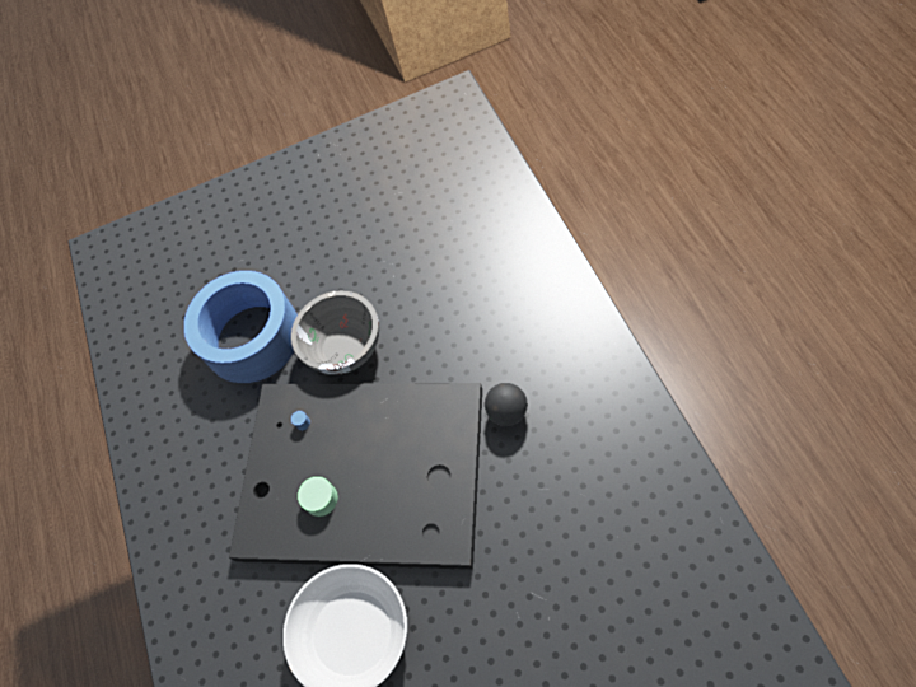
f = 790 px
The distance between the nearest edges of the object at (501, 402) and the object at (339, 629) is 6.5 in.
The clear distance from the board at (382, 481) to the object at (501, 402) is 0.2 in.
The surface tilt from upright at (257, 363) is 0 degrees.
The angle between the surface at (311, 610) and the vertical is 48 degrees.
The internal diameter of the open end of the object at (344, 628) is 3.9 in.
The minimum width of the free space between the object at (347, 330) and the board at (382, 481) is 0.4 in.
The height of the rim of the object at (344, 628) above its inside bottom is 0.9 in.
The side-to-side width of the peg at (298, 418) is 0.6 in.
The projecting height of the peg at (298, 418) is 0.5 in.
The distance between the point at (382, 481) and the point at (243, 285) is 10.0 in.
